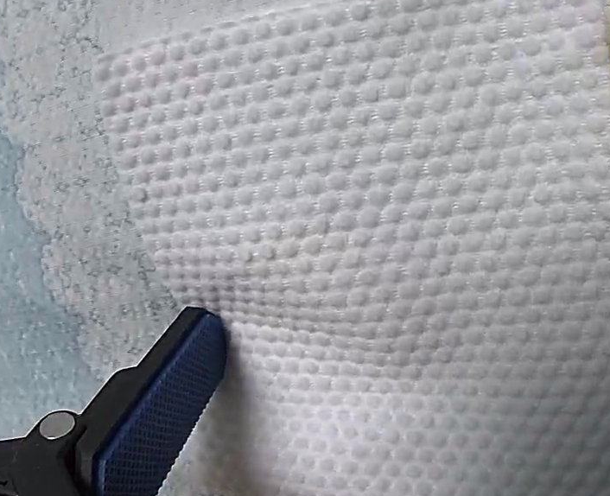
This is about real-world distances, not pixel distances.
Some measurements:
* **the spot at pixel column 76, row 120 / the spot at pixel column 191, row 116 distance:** 0.029 m
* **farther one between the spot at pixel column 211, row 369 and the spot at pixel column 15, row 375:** the spot at pixel column 15, row 375
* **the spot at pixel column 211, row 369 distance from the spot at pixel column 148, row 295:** 0.020 m
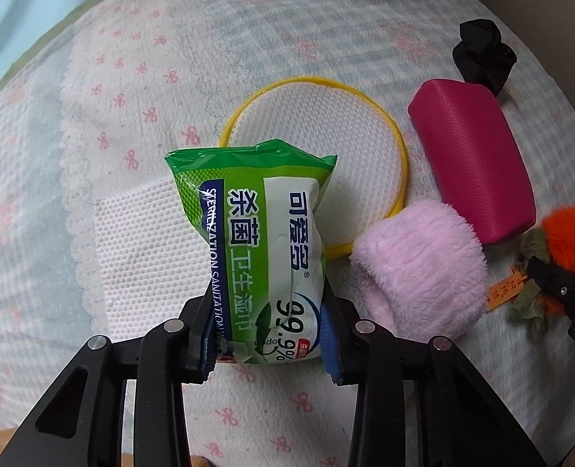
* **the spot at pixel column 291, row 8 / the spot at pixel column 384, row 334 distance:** 0.251 m
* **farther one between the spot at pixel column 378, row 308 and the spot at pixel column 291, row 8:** the spot at pixel column 291, row 8
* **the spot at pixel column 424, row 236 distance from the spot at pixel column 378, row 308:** 0.054 m
